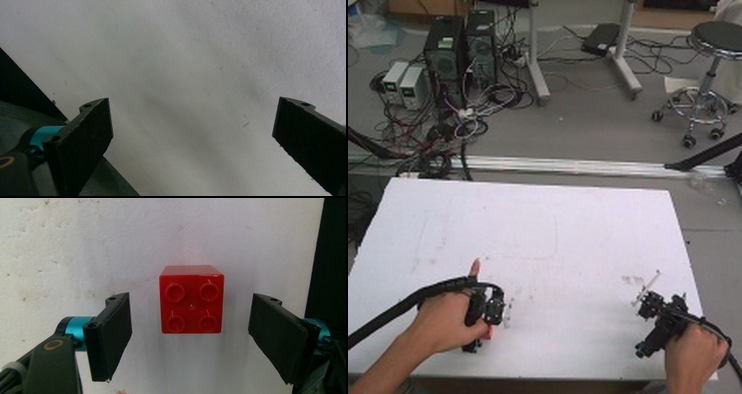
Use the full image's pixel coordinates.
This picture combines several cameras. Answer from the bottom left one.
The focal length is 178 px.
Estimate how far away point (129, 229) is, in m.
0.12
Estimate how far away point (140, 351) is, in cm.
14.1
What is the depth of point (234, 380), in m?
0.14
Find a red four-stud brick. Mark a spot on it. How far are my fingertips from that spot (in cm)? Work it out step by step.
Where the fingertips would meet: pixel (188, 308), depth ≈ 11.4 cm
Red four-stud brick: pixel (192, 299), depth ≈ 8.9 cm
Forward = object depth - fingertip depth = 8.9 - 11.4 = -2.5 cm
Right of the fingertips ≈ 0.0 cm
Down from the fingertips ≈ -0.6 cm
Distance = √(forward² + right² + down²) = √((-2.5)² + 0.0² + (-0.6)²) = 2.6 cm
